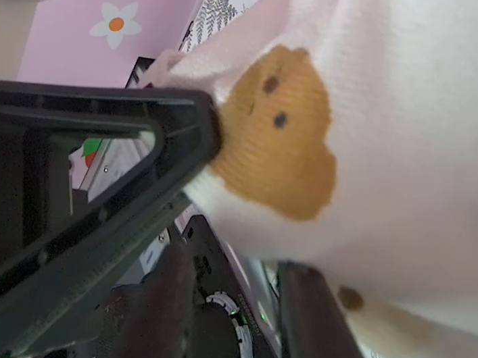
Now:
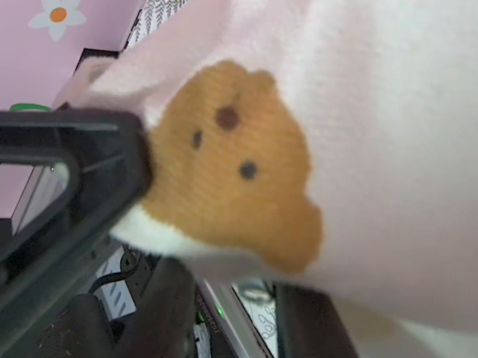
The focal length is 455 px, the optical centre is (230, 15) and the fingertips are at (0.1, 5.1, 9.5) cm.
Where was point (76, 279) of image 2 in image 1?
[155, 225]
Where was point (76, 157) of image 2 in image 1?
[160, 125]
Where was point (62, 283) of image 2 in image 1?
[145, 227]
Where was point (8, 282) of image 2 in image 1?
[107, 219]
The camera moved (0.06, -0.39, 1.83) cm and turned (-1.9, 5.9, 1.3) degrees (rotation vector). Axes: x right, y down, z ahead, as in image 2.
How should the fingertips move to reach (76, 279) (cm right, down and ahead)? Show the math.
Same point in image 1: (155, 225)
Lens distortion: small
With the camera's turn undone = (155, 225) rotated by (1.9, -5.9, -1.3) degrees = (112, 214)
Disparity in y = 214 - 279 = -65 px
Pixels from centre = 214 - 15 = 199 px
Depth = (focal length * move down - pixels from centre * move ahead) / disparity = (455 * (-0.39) - 199 * 1.83) / (-65) = (-177.45 - 364.17) / (-65) = -541.62 / (-65) = 8.3 cm
Right of the camera ~ -2.8 cm
Down from the camera ~ 4.5 cm
From the fingertips = (right, down, depth) - fingertips = (-2.8, 4.5, 8.3) - (0.1, 5.1, 9.5) = (-2.9, -0.6, -1.2) cm
Would the fingertips close on that exact spot? maybe
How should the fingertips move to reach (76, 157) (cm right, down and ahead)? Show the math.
Same point in image 1: (160, 125)
Lens distortion: small
With the camera's turn undone = (160, 125) rotated by (1.9, -5.9, -1.3) degrees = (114, 113)
Disparity in y = 113 - 157 = -44 px
Pixels from centre = 113 - 15 = 98 px
Depth = (focal length * move down - pixels from centre * move ahead) / disparity = (455 * (-0.39) - 98 * 1.83) / (-44) = (-177.45 - 179.34) / (-44) = -356.79 / (-44) = 8.1 cm
Right of the camera = (x - centre x) * depth / focal length = (76 - 230) * 8.1 / 455 = -2.7 cm
Down from the camera = (y - centre y) * depth / focal length = (157 - 15) * 8.1 / 455 = 2.5 cm
From the fingertips = (right, down, depth) - fingertips = (-2.7, 2.5, 8.1) - (0.1, 5.1, 9.5) = (-2.8, -2.6, -1.4) cm
Would the fingertips close on that exact spot? no
